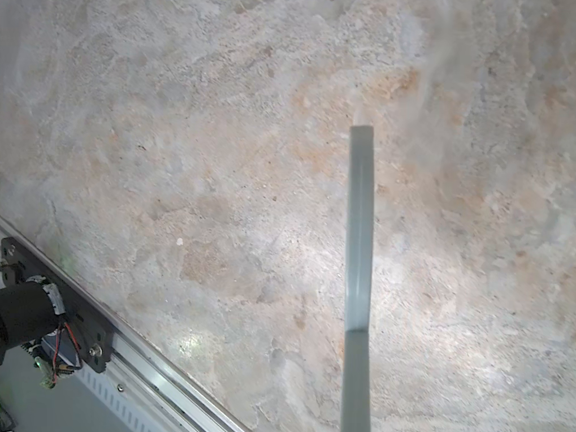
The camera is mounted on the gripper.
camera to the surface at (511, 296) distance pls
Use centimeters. 21.1
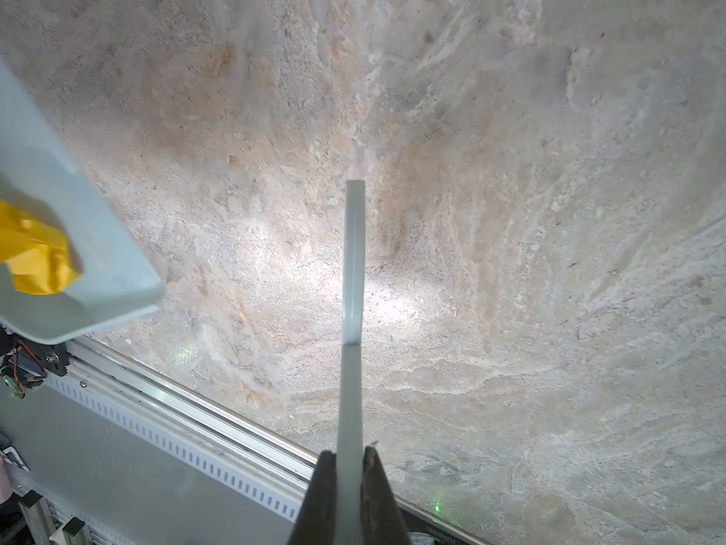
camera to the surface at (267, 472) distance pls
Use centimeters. 35.5
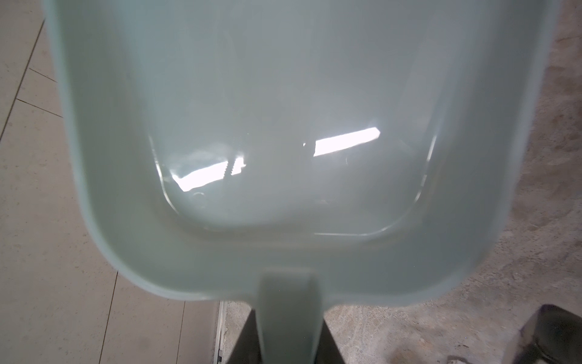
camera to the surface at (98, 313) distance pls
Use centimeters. 26.3
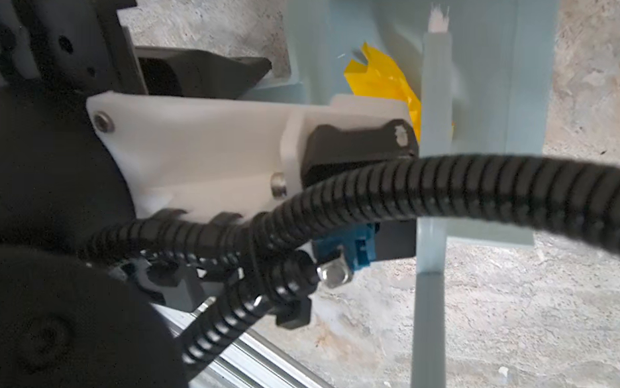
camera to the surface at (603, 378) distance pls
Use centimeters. 21.5
